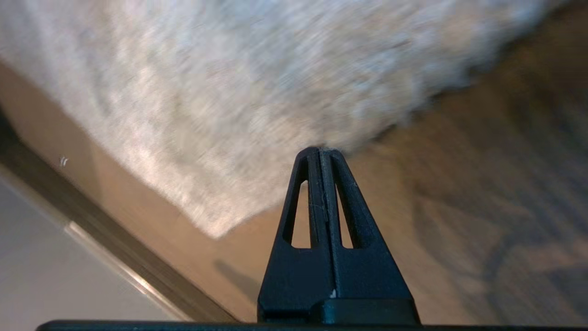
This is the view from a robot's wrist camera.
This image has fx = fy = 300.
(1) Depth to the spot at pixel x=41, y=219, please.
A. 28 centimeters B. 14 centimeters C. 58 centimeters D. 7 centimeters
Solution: C
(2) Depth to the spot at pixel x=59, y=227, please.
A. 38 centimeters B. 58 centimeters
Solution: B
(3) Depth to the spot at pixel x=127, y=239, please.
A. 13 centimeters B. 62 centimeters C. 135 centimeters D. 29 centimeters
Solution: B
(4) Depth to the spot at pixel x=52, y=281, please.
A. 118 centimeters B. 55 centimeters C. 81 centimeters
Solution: B
